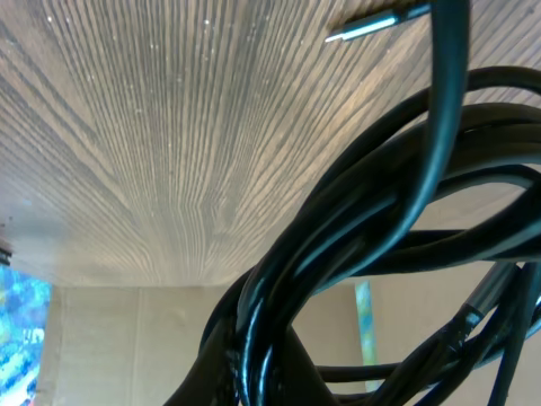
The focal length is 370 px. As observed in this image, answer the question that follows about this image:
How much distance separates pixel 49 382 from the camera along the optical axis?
0.812 m

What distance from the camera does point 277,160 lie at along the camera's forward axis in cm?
28.1

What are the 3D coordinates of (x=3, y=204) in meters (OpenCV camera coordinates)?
(-0.257, 0.002, 0.342)

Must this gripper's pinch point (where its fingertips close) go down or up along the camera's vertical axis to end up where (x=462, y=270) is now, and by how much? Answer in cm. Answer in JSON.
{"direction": "down", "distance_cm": 8.5}

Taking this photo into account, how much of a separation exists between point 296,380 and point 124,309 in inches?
37.10

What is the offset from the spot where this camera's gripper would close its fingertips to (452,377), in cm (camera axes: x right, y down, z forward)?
(6.4, 2.3, 2.6)

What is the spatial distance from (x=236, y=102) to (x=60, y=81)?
0.092 meters

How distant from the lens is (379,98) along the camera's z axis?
0.211m

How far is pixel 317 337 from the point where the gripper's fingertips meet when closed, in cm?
95.5

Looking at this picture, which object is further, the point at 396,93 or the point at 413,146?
the point at 396,93

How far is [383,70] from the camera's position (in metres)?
0.188

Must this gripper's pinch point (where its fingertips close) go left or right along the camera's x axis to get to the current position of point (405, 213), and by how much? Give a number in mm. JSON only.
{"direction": "right", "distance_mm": 30}

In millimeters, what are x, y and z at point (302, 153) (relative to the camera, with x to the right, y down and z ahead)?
(24, -36, 272)

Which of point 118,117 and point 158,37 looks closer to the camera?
point 158,37

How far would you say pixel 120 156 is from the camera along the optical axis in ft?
0.859

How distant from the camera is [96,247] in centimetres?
51.6

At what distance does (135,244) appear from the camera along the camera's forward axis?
19.84 inches

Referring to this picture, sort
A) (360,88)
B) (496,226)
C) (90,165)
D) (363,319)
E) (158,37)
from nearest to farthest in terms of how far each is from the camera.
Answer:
1. (496,226)
2. (158,37)
3. (360,88)
4. (90,165)
5. (363,319)

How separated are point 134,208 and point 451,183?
13.34 inches

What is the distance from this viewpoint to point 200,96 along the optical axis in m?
0.201

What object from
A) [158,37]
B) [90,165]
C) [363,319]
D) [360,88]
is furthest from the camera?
[363,319]

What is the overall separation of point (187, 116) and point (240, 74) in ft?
0.163

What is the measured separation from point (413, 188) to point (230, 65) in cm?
13.6

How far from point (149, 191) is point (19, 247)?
30.5cm

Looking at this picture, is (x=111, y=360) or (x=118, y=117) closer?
(x=118, y=117)

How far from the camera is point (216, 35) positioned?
16.1cm

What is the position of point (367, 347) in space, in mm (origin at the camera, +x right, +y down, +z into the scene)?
(260, 388, 986)
